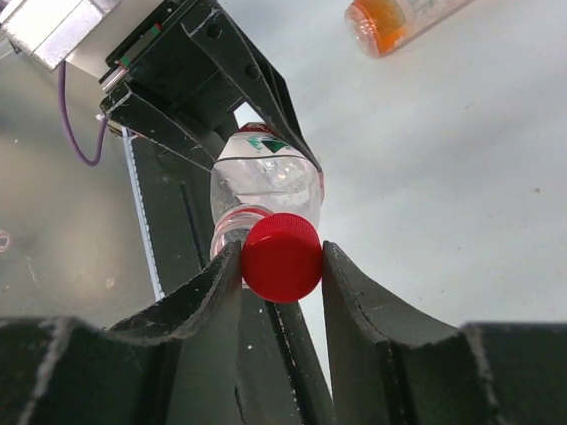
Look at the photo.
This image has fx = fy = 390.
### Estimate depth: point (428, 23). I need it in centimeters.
The depth is 40.1 centimeters.

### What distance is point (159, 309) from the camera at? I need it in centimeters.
8.0 centimeters from the camera.

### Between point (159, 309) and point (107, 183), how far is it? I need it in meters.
I'd say 0.502 meters.

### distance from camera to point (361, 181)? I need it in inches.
The depth is 16.2 inches.

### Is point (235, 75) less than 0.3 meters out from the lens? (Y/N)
Y

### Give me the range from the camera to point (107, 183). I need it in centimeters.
53.0 centimeters.

